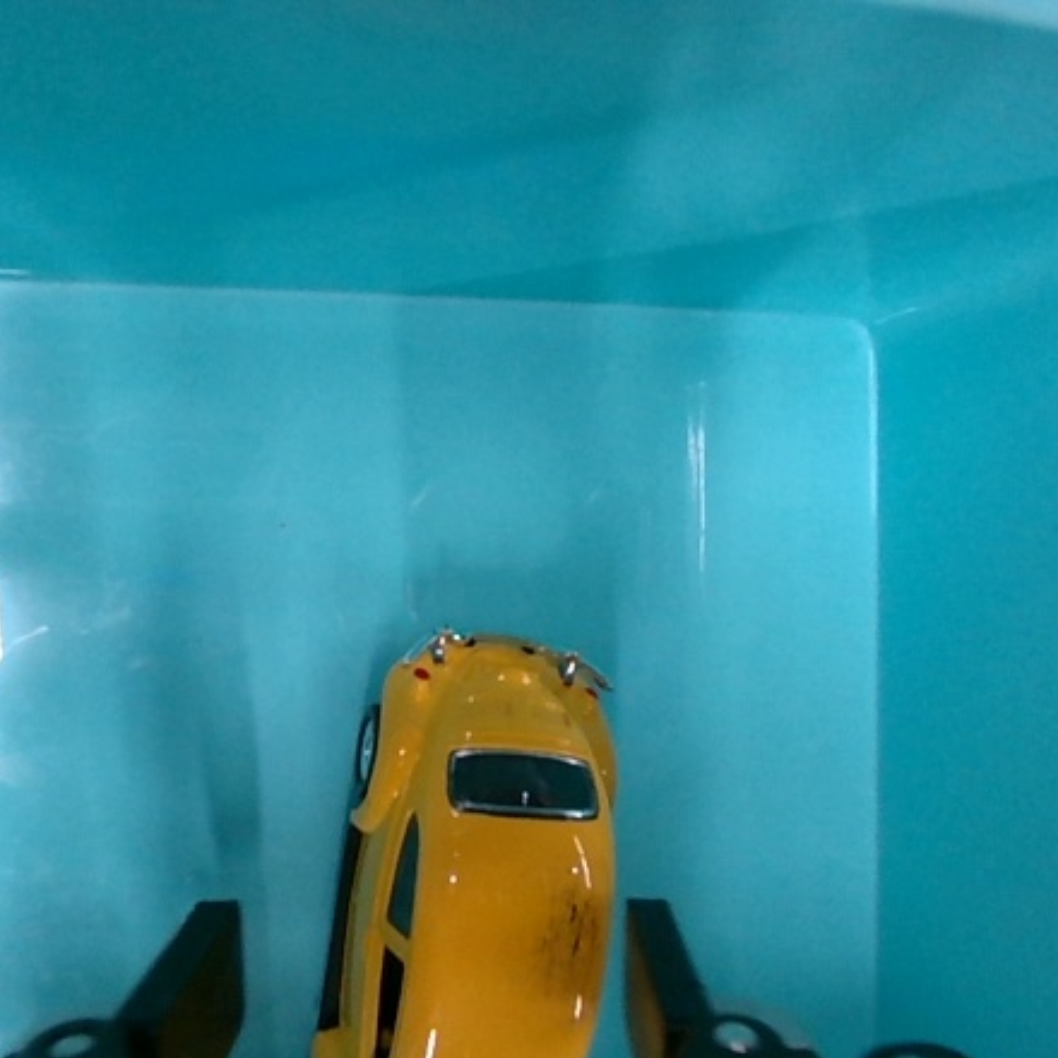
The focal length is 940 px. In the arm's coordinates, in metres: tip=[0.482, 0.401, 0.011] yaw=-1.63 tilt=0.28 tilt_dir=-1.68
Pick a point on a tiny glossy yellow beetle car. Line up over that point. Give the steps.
Tiny glossy yellow beetle car: pixel (479, 926)
Where the gripper would land: (432, 939)
Error right in the image ~ 0.002 m
Error up in the image ~ 0.013 m
Image right, in the arm's axes = (cos(yaw), sin(yaw)) = (cos(-1.63), sin(-1.63)) = (-0.059, -0.998)
Image up, in the arm's axes = (-sin(yaw), cos(yaw)) = (0.998, -0.059)
Move = error right * image right + error up * image up = 0.002 * (-0.059, -0.998) + 0.013 * (0.998, -0.059) = (0.013, -0.003) m
Goal = tip + move = (0.482, 0.401) + (0.013, -0.003) = (0.495, 0.398) m
Length of the move = sqrt(0.013**2 + (-0.003)**2) = 0.013 m
Lined up to begin with (within 0.02 m)? 0.013 < 0.02, so yes
